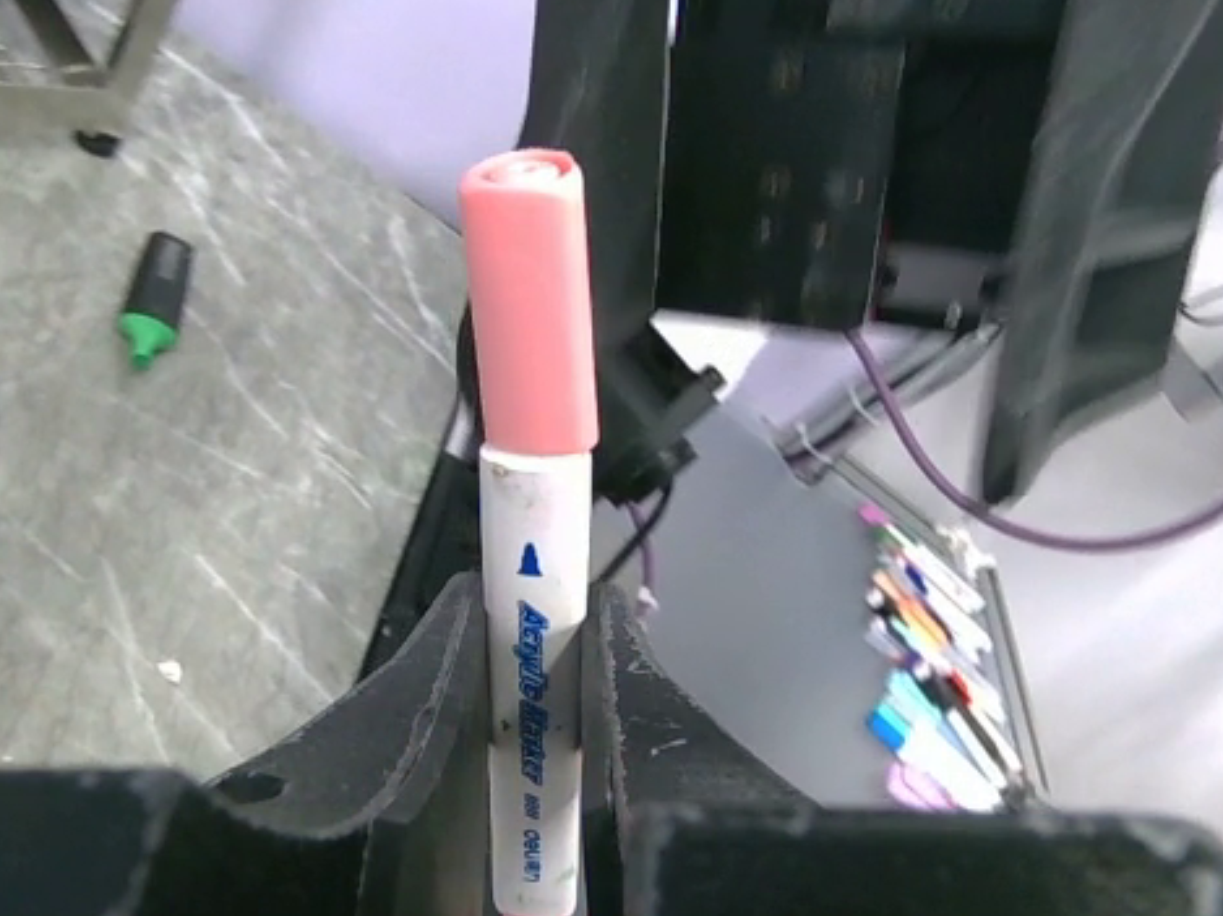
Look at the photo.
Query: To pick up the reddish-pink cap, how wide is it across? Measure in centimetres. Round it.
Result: 1 cm
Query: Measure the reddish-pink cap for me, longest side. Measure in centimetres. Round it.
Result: 3 cm
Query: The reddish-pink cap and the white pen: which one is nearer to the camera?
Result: the reddish-pink cap
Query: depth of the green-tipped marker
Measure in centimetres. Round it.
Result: 50 cm
